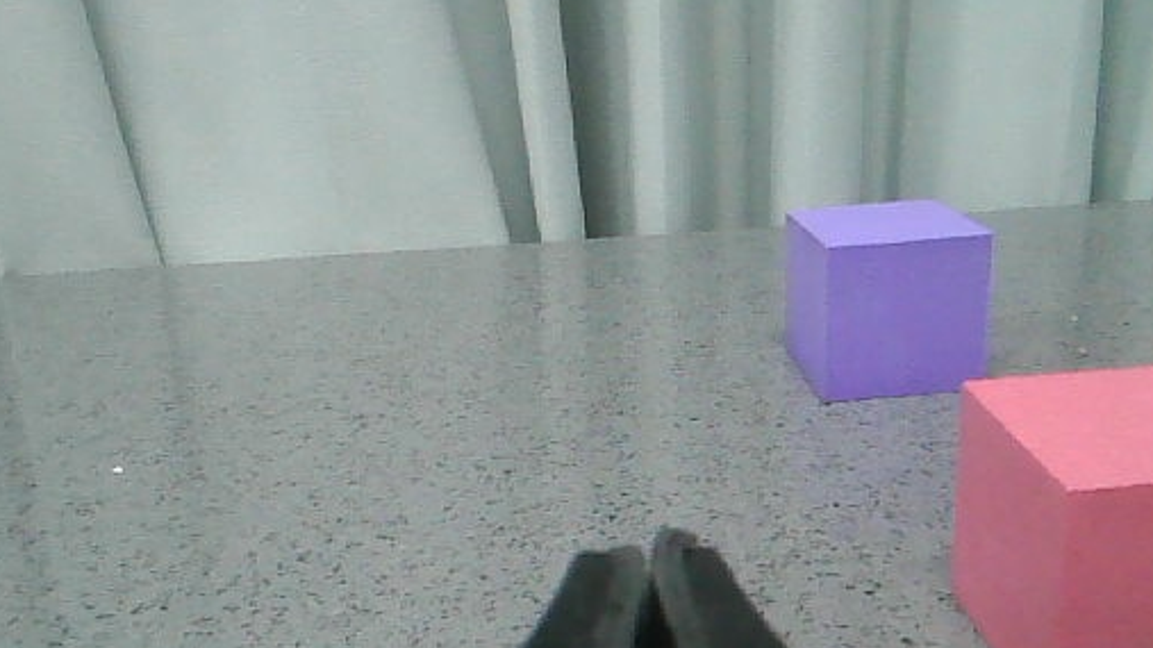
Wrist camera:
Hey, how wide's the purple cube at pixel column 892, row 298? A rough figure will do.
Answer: 8 centimetres
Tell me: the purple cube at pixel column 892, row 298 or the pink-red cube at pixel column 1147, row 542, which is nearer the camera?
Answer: the pink-red cube
